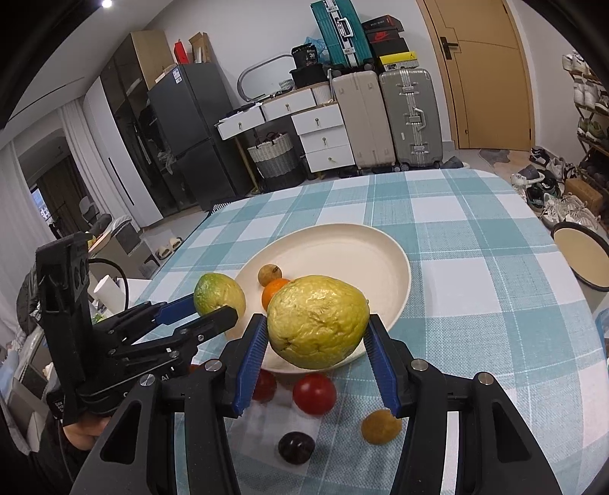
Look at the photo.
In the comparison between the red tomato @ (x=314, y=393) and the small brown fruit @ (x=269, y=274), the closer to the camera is the red tomato.
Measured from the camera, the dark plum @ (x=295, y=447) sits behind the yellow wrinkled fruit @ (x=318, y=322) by 26 millimetres.
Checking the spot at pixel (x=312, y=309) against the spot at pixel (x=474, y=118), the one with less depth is the spot at pixel (x=312, y=309).
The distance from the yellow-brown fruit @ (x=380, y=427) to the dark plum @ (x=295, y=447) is 57 millimetres.
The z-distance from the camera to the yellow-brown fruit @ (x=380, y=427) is 113 millimetres.
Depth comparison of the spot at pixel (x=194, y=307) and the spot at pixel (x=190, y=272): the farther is the spot at pixel (x=190, y=272).
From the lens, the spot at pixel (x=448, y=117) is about 1657 millimetres away.
